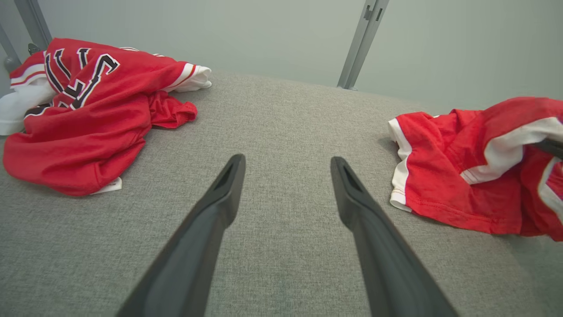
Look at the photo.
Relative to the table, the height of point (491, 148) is 2.8 inches.
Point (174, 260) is 4.6 inches above the table.
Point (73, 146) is 1.0 inches above the table.
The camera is 7.2 inches above the table.
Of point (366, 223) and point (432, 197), point (432, 197) is lower.
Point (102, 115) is 1.5 inches above the table.
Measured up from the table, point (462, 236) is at 0.0 inches.
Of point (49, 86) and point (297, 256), point (49, 86) is higher.
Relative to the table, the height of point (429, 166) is 1.2 inches.
